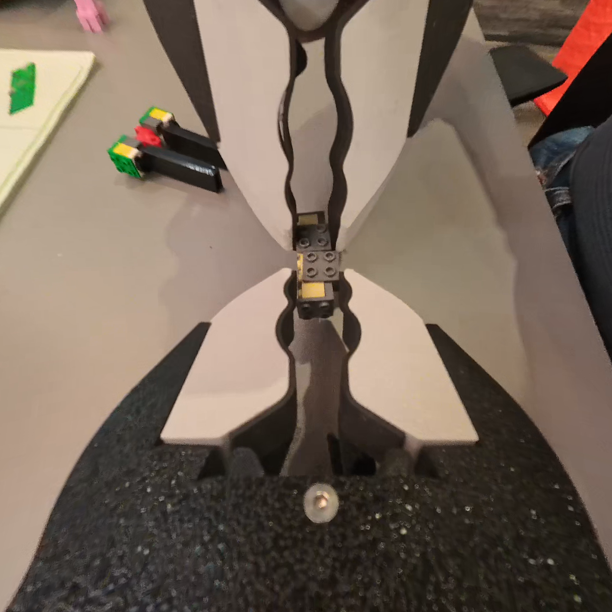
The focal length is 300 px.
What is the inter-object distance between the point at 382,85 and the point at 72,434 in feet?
0.63

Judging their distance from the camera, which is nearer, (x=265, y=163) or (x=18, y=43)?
(x=265, y=163)

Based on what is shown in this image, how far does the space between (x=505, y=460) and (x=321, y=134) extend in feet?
0.80

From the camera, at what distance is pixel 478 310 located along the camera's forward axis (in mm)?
173

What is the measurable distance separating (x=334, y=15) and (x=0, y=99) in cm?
28.4

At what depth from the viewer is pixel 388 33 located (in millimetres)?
86

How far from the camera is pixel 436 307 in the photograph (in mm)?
173

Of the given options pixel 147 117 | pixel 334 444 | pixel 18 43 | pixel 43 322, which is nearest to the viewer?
pixel 334 444

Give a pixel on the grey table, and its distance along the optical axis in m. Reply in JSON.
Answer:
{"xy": [76, 284], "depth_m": 0.175}

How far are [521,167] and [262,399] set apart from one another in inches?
10.54

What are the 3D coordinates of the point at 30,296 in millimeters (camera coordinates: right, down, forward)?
(-150, -6, 172)

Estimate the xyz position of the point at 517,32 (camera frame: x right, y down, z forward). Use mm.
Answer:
(1196, -1542, 1565)

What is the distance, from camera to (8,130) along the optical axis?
0.22 metres

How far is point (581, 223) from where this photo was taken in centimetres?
19.0

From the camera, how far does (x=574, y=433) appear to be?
14.6cm

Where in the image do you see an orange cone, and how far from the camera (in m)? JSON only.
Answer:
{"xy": [610, 5], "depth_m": 1.006}

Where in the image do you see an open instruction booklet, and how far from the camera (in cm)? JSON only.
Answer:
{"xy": [18, 129], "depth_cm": 22.3}

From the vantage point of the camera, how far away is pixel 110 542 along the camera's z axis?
0.160 feet

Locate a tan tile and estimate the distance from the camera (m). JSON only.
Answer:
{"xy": [314, 291], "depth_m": 0.127}

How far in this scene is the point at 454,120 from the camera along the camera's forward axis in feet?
0.80

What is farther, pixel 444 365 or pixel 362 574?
pixel 444 365
